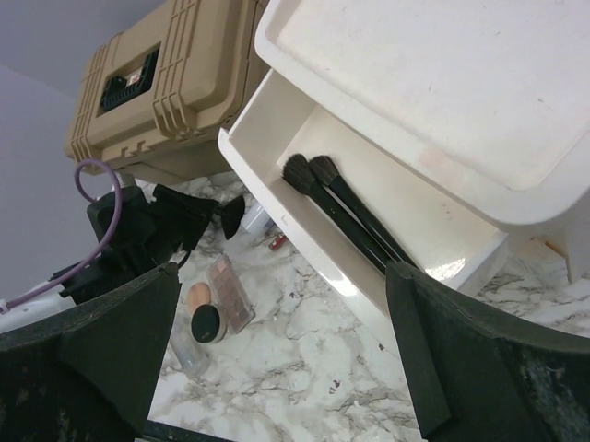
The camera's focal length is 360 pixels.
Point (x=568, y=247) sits 20 cm from the camera.
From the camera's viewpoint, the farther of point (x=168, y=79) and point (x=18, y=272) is point (x=18, y=272).
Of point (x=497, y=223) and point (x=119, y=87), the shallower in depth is point (x=497, y=223).
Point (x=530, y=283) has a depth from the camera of 36 cm.
